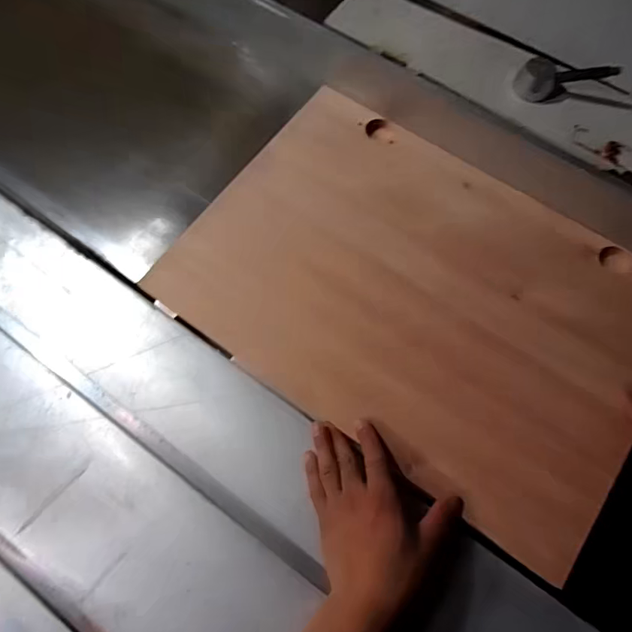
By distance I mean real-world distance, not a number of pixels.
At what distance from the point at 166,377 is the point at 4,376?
173mm

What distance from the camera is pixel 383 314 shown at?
0.509 metres

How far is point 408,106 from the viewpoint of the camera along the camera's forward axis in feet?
1.985

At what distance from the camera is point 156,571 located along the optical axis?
0.430 meters

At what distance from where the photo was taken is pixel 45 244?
576 mm

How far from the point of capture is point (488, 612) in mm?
411

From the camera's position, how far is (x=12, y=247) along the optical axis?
576 mm

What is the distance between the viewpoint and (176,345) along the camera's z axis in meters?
0.513

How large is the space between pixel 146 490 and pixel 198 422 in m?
0.081

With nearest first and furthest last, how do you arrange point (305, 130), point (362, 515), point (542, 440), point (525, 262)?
point (362, 515) → point (542, 440) → point (525, 262) → point (305, 130)

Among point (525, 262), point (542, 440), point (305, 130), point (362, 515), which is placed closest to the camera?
point (362, 515)

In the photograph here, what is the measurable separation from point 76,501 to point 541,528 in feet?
1.472

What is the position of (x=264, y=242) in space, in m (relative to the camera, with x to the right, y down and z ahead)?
(-0.058, -0.082, 0.527)

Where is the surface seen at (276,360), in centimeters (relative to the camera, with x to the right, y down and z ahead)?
(-4.3, 5.1, 51.6)

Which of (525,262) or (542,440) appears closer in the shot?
(542,440)

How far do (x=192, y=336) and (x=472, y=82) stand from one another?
0.473m

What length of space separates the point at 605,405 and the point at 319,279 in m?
0.319

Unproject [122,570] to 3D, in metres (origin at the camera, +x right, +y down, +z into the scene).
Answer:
(-0.183, 0.241, 0.431)

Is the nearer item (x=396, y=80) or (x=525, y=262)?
(x=525, y=262)

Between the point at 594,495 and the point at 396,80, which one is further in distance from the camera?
the point at 396,80

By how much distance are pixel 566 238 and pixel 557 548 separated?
33.7 centimetres

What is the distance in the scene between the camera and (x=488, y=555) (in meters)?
0.419

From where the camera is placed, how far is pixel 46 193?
0.603m
